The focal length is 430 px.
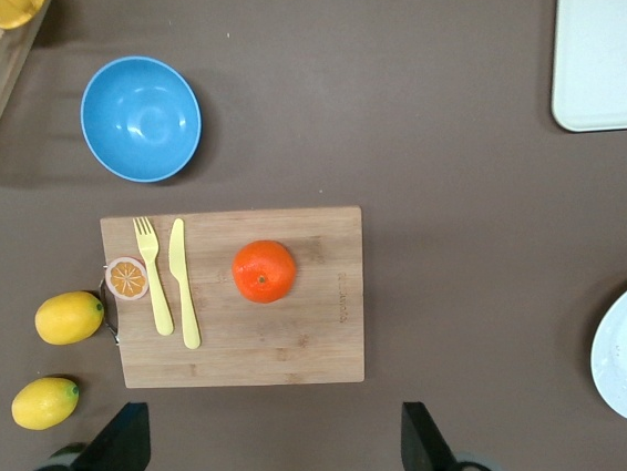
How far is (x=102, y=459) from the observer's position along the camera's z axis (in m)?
0.11

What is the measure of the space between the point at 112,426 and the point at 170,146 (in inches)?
17.21

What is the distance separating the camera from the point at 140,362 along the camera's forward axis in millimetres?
572

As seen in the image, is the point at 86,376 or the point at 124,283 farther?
the point at 86,376

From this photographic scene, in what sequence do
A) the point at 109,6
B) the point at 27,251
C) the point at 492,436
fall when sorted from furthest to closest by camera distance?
the point at 492,436 > the point at 27,251 > the point at 109,6

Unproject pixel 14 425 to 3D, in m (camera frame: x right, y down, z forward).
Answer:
(-0.436, 0.276, 0.602)

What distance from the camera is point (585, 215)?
0.55m

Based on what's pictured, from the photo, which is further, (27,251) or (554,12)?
(27,251)

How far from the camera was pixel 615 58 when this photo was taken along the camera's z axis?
51.1 centimetres

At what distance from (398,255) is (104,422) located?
48.1cm

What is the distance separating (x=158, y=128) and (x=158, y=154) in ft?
0.10

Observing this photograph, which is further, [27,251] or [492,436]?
[492,436]

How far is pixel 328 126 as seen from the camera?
0.53 meters

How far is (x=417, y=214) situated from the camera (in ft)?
1.79

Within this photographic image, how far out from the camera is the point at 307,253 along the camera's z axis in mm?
544

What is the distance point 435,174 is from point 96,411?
571 millimetres

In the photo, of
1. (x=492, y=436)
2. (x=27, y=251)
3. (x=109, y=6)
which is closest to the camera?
(x=109, y=6)

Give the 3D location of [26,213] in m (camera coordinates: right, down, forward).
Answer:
(-0.374, -0.029, 0.547)

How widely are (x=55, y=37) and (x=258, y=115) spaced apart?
0.26 metres

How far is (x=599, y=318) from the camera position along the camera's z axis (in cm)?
57.0

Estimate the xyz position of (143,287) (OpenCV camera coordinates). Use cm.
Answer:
(-22.0, 6.7, 54.7)

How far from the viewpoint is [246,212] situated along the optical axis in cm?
53.6

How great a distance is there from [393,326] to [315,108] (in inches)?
11.76
